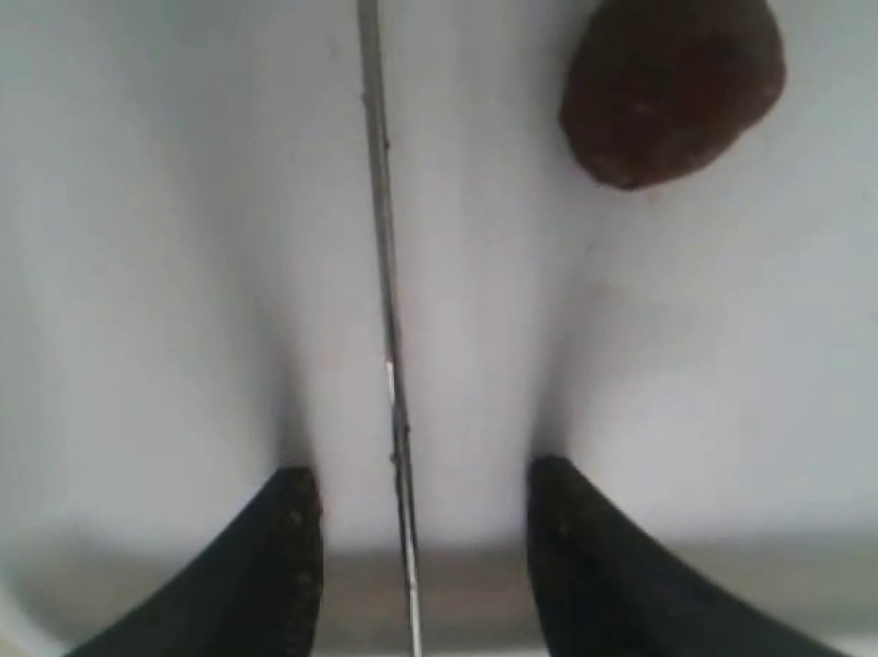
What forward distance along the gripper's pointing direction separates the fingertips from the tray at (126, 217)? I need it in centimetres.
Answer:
1.2
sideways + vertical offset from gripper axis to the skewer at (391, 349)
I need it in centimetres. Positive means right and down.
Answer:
-0.5, -2.7
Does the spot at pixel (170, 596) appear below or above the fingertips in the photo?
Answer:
below
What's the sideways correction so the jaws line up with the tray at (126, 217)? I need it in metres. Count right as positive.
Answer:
-0.047
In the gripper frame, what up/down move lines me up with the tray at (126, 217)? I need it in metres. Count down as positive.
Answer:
-0.049
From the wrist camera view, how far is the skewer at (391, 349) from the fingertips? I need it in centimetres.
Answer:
2.9
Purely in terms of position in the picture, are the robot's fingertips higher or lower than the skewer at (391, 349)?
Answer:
lower
